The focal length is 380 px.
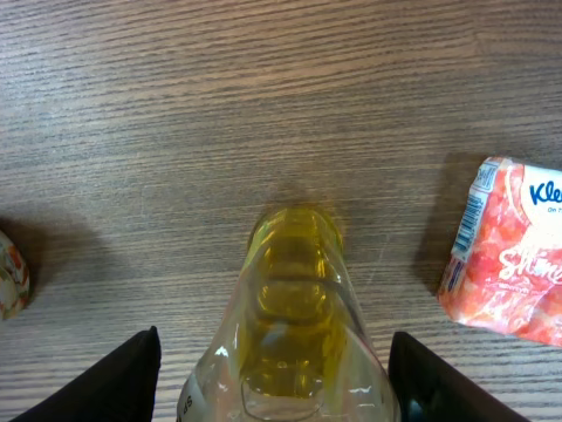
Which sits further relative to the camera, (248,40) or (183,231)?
(183,231)

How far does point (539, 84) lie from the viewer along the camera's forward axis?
16.7 cm

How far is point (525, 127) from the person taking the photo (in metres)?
0.17

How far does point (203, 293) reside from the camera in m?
0.20

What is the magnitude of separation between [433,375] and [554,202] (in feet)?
0.39

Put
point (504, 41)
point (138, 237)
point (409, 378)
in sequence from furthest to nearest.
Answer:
point (138, 237), point (504, 41), point (409, 378)

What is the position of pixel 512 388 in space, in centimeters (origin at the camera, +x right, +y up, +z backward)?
(12.3, -9.4, -20.2)

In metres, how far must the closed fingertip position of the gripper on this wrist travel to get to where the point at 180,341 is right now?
0.13

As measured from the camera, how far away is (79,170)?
0.19 m

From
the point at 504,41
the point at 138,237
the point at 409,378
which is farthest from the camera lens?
the point at 138,237

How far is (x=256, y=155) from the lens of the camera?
0.18 metres

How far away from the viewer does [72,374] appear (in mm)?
216

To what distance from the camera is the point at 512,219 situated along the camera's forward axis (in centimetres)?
15.5

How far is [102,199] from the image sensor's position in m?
0.19

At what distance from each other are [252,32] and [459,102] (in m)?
0.10

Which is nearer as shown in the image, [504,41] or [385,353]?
[504,41]

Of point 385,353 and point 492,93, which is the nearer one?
point 492,93

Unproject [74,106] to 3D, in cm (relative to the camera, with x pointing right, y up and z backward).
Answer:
(-10.0, 5.1, -18.0)

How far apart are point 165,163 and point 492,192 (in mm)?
147

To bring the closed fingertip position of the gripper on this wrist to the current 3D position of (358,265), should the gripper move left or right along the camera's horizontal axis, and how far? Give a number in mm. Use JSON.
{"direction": "right", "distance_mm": 41}

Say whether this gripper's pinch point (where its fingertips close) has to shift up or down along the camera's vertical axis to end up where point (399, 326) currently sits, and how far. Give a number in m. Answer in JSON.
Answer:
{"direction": "down", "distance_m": 0.025}

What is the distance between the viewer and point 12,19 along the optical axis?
0.568ft

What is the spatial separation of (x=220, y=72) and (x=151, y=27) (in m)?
0.04

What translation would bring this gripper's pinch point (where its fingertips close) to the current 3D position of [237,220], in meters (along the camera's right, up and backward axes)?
(-0.020, 0.030, -0.094)

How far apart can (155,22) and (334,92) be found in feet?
0.29

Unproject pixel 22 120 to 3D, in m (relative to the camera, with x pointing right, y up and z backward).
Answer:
(-0.128, 0.045, -0.184)

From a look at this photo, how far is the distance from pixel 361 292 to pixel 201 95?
12.4cm
